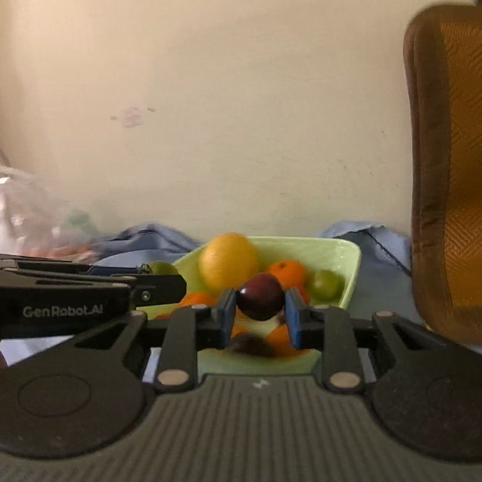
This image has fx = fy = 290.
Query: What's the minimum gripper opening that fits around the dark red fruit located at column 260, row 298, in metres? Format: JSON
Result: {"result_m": 0.023}
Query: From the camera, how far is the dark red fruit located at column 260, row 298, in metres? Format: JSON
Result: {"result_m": 0.137}
